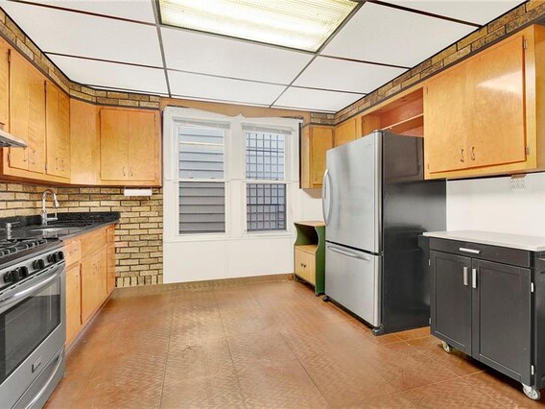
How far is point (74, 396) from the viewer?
1.87 meters

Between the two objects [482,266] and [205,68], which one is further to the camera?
[205,68]

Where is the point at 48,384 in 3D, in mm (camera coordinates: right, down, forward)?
(-1402, 1126, 1814)

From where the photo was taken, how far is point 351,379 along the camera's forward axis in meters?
2.05

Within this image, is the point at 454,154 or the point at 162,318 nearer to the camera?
the point at 454,154

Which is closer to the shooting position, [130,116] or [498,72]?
[498,72]

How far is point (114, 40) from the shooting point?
2.39 m

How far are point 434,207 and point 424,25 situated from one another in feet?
5.32

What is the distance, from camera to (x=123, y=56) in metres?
2.66

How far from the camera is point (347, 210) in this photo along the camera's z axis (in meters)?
3.15

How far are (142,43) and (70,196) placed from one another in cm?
227

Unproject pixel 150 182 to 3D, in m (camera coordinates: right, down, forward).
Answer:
(-1.57, -0.28, 3.74)

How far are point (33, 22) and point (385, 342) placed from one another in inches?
150

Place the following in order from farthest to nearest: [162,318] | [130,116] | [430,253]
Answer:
[130,116]
[162,318]
[430,253]

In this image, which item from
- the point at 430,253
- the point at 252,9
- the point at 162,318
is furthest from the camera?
the point at 162,318

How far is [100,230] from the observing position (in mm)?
3135

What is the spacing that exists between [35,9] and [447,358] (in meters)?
3.96

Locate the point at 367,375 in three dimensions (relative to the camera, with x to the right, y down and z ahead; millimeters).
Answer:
(679, 1220, 2089)

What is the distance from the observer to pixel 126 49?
253 cm

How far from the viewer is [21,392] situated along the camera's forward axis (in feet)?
5.01

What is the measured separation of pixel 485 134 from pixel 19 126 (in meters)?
3.64

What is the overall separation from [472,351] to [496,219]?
3.71 feet

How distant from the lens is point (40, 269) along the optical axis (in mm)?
1711
